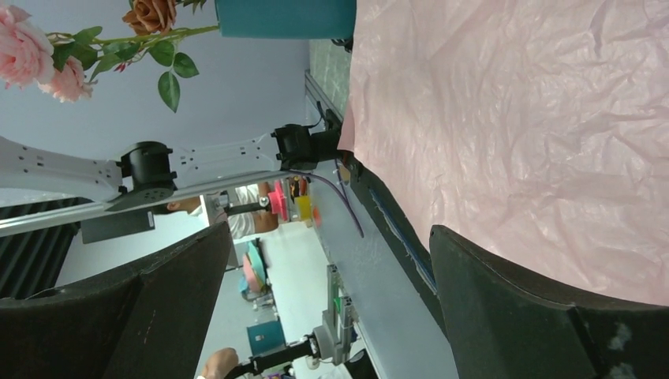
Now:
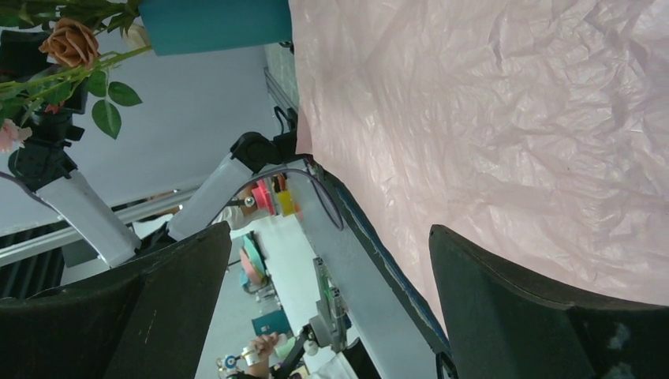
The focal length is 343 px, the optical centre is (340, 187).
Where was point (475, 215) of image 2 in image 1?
[539, 210]
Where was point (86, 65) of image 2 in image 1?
[162, 31]
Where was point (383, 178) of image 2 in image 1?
[432, 175]
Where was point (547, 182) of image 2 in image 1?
[639, 169]
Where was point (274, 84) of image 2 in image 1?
[313, 86]
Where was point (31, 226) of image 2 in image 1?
[58, 195]
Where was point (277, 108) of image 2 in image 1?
[317, 107]
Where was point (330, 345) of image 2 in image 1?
[332, 357]
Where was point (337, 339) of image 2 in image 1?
[340, 351]
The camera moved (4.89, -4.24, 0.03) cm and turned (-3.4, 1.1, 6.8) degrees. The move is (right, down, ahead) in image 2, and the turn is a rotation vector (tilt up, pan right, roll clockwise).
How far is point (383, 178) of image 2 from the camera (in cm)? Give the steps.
In image 1: (432, 175)
Lens distortion: small
With the camera's turn undone = (432, 175) rotated by (3.4, -1.1, -6.8) degrees = (422, 144)
Disparity in x = 422 − 383 = 39 px
Pixels from centre = 422 − 340 = 82 px
Depth = (focal length × move right − pixels from centre × move ahead) ÷ disparity = (343 × 4.89 − 82 × 0.03) ÷ 39 = (1677.27 − 2.46) ÷ 39 = 1674.81 ÷ 39 = 42.9 cm
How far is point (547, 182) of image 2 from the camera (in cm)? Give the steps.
In image 1: (639, 169)
Lens distortion: small
With the camera's turn undone = (639, 169) rotated by (3.4, -1.1, -6.8) degrees = (625, 114)
Disparity in x = 625 − 547 = 78 px
Pixels from centre = 625 − 340 = 285 px
Depth = (focal length × move right − pixels from centre × move ahead) ÷ disparity = (343 × 4.89 − 285 × 0.03) ÷ 78 = (1677.27 − 8.55) ÷ 78 = 1668.72 ÷ 78 = 21.4 cm
